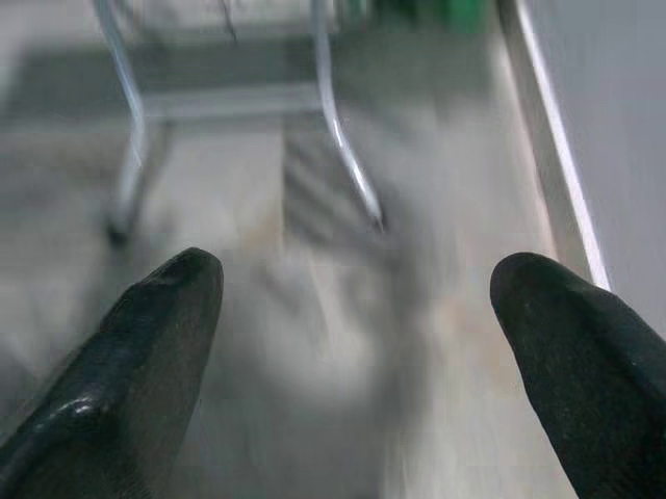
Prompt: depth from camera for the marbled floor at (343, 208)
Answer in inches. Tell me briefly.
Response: Looks like 32.1 inches.

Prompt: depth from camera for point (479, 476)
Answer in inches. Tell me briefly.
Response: Looks like 24.8 inches.

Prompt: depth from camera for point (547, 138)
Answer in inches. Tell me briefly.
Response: Looks like 30.8 inches.

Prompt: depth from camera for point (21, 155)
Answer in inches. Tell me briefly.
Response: Looks like 36.7 inches.

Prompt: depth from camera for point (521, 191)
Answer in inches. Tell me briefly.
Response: Looks like 32.1 inches.

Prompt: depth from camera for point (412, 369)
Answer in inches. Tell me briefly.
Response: Looks like 27.3 inches.

